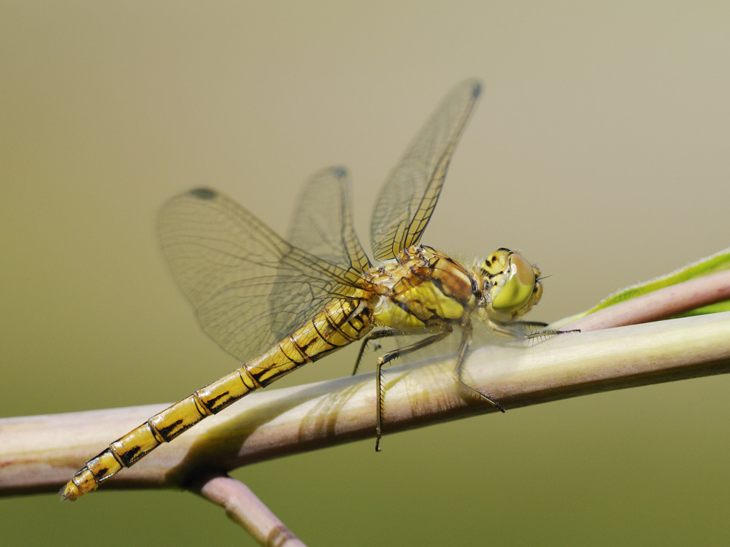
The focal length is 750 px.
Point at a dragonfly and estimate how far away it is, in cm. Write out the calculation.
Position in the image: (328, 284)
Opposite edges: (61, 492), (503, 248)
Apparent size = √((503 − 61)² + (492 − 248)²) = 505 px
True size ≈ 3.8 cm
Distance = focal length × true size ÷ apparent size = 750 × 3.8 ÷ 505 = 5.6 cm
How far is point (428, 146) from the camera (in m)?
0.062
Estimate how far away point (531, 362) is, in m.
0.040
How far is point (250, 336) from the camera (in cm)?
5.5
